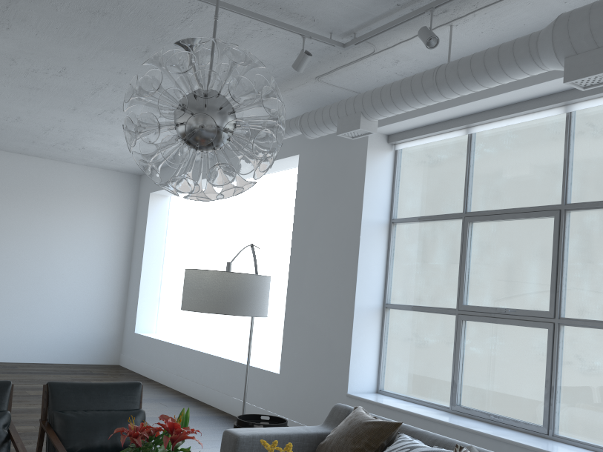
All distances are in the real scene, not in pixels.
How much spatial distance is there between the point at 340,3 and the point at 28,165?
25.2ft

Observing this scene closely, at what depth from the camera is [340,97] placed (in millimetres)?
6022

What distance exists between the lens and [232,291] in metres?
3.07

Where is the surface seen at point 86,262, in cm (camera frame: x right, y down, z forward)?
(-352, 60, 1073)

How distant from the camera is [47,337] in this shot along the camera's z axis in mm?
10355

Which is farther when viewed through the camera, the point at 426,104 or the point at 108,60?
the point at 108,60

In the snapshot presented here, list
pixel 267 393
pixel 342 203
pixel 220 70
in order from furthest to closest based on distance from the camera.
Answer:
pixel 267 393
pixel 342 203
pixel 220 70

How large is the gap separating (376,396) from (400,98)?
102 inches

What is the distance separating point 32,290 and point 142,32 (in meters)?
6.64

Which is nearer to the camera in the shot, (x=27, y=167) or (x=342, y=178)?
(x=342, y=178)

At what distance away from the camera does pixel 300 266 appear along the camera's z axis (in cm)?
659

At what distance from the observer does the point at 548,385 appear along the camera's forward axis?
4380mm

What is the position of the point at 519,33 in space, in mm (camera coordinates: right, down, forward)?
(1429, -1261, 4347)

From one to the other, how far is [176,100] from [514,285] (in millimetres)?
15091

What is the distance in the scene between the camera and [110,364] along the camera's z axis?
1084 cm

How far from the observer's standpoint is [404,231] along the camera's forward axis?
14673mm

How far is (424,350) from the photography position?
1453cm

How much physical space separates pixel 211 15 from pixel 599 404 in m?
15.7

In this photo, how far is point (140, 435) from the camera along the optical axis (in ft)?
7.29

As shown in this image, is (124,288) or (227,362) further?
(124,288)

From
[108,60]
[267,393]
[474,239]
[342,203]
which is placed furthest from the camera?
[474,239]

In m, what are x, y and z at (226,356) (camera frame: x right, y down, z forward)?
(-0.92, 1.60, 8.03)

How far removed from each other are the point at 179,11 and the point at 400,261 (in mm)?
10554
